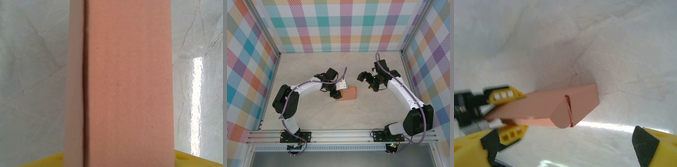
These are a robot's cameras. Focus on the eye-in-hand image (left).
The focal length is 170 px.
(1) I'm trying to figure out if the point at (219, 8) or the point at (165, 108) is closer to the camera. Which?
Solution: the point at (165, 108)
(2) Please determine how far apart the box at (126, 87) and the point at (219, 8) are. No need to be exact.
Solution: 182 mm
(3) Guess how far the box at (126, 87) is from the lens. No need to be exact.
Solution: 60 mm
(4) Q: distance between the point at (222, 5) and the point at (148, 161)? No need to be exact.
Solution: 197 mm
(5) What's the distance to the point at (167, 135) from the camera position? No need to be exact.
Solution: 61 mm
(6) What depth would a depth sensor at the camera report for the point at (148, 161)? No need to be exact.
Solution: 58 mm
